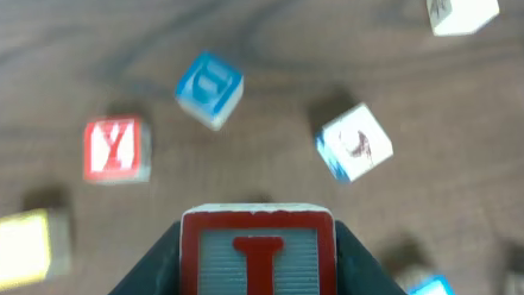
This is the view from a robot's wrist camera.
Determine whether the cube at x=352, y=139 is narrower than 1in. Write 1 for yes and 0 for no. 0
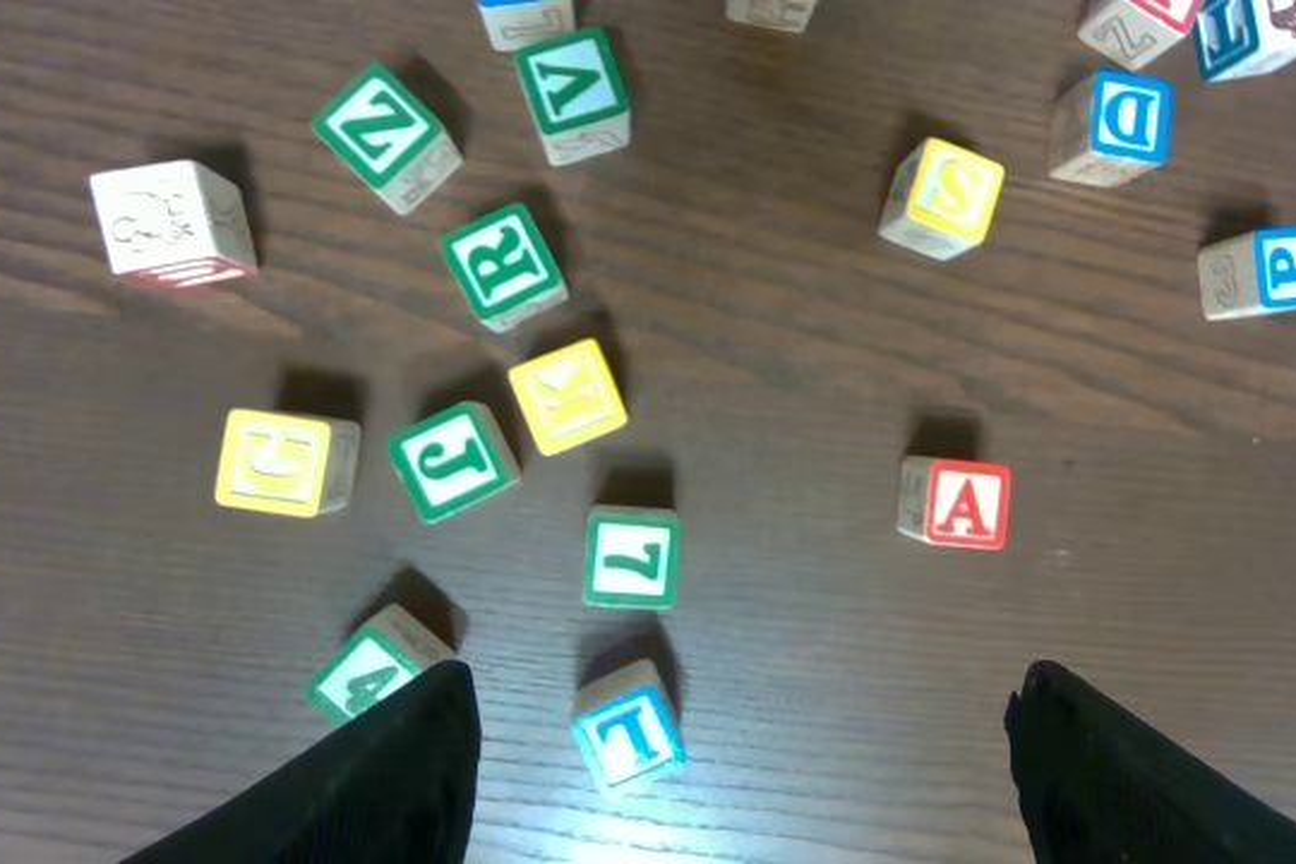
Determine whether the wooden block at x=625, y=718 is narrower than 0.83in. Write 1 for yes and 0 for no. 0
